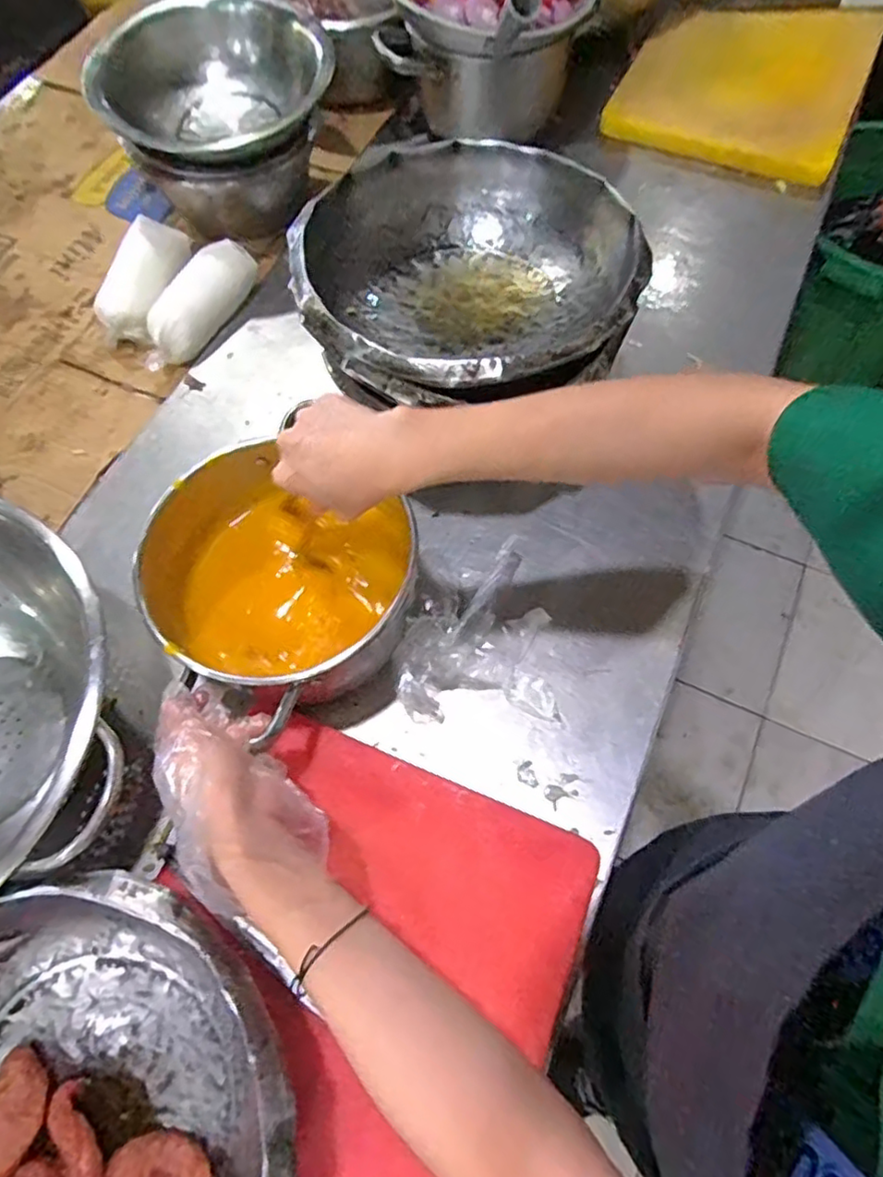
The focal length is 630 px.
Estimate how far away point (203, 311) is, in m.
0.674
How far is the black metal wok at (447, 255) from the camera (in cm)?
53.5
